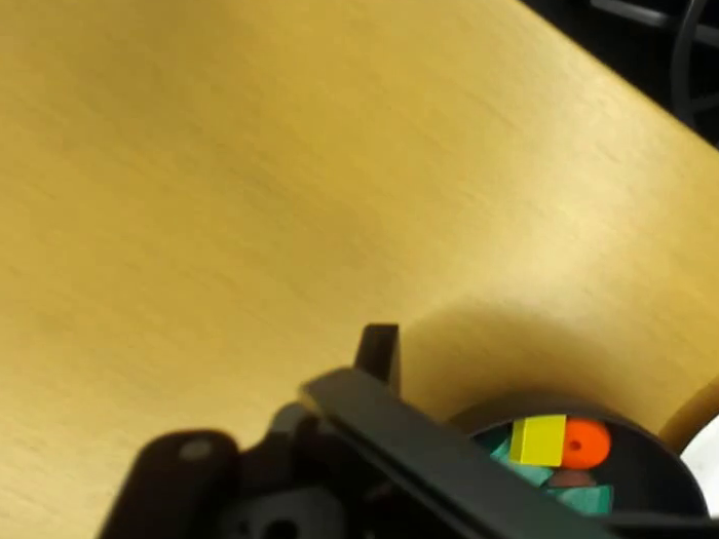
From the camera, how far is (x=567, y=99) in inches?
13.79

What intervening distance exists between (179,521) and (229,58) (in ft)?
0.941

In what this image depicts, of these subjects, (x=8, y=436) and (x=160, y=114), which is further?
(x=8, y=436)

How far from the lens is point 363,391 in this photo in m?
0.121

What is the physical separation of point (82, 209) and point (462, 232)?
18.0 centimetres

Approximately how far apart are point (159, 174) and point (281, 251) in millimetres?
66

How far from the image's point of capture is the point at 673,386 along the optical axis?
15.66 inches

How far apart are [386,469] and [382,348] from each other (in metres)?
0.053

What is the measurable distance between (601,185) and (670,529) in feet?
0.962

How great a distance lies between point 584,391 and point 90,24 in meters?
0.301

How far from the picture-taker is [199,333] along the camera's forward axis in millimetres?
391

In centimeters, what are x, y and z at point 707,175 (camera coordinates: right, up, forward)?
(17.5, 4.8, 35.9)

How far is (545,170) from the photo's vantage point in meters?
0.361

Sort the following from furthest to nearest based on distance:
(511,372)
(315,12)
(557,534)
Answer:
(511,372) → (315,12) → (557,534)

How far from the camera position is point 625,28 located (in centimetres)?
131.5

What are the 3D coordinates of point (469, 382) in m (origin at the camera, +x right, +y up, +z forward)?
(0.059, -0.060, 0.399)

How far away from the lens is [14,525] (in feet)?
1.405

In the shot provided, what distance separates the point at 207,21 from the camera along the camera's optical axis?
34.6 centimetres

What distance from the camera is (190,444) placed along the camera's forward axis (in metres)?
0.110

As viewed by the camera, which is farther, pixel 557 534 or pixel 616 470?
pixel 616 470

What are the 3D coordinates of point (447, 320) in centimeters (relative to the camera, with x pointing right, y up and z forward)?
(4.6, -2.6, 38.7)

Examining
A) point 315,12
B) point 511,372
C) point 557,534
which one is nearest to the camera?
point 557,534
